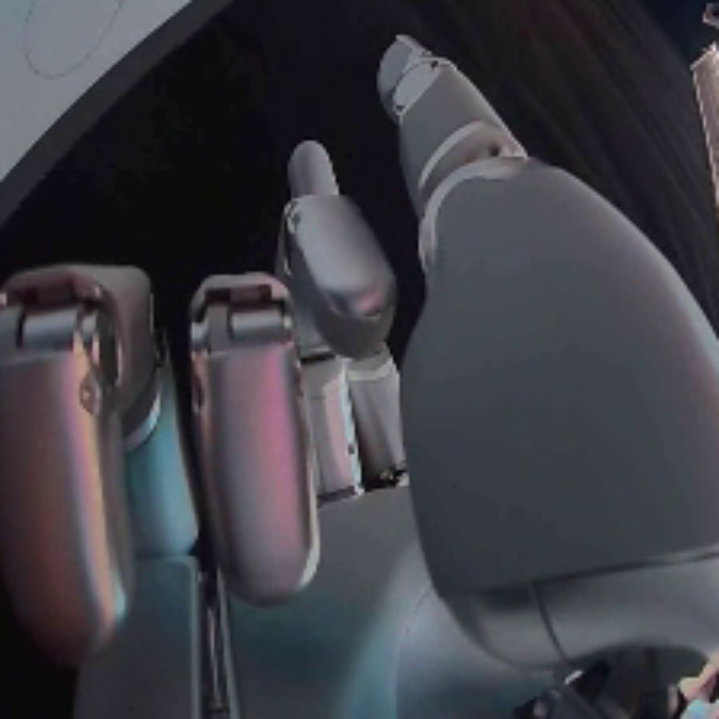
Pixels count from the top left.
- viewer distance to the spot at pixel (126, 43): 21.3 centimeters
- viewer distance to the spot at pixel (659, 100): 147.2 centimeters
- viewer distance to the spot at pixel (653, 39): 170.3 centimeters
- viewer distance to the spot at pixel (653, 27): 179.9 centimeters
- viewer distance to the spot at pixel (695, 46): 181.5 centimeters
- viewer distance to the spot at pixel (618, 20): 149.8 centimeters
